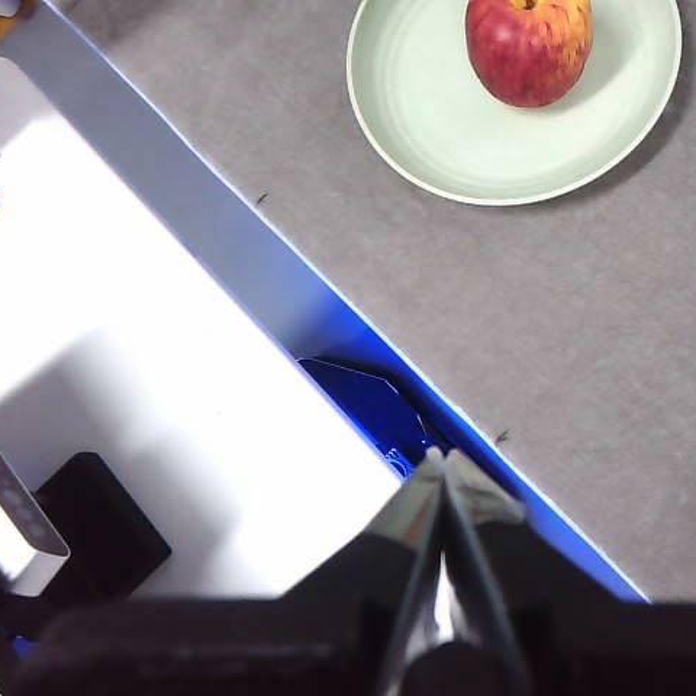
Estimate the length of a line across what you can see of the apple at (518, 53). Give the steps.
Real size ≈ 6.6 cm
Opposite edges: (469, 53), (587, 53)
Apparent size = 587 - 469 = 118 px
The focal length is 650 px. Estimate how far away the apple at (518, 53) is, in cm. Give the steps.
Depth = focal length * real size / apparent size = 650 * 6.6 / 118 = 36.4 cm
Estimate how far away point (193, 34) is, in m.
0.459
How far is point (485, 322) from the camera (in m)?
0.394
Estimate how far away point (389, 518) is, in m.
0.101
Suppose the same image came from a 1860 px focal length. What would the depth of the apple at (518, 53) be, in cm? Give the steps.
Depth = focal length * real size / apparent size = 1860 * 6.6 / 118 = 104.0 cm
